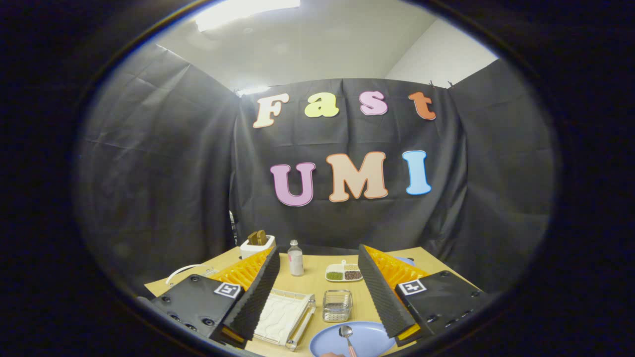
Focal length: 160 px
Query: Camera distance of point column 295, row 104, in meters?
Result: I'd estimate 1.118 meters.
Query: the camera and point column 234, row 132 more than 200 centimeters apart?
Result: Nope.
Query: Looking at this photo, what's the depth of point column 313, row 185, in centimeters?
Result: I'd estimate 103.9 centimeters.
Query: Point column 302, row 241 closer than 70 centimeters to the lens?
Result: Nope.
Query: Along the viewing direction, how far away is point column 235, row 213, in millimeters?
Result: It's roughly 1107 millimeters from the lens.
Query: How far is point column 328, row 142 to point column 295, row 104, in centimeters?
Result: My estimate is 46.5 centimeters.
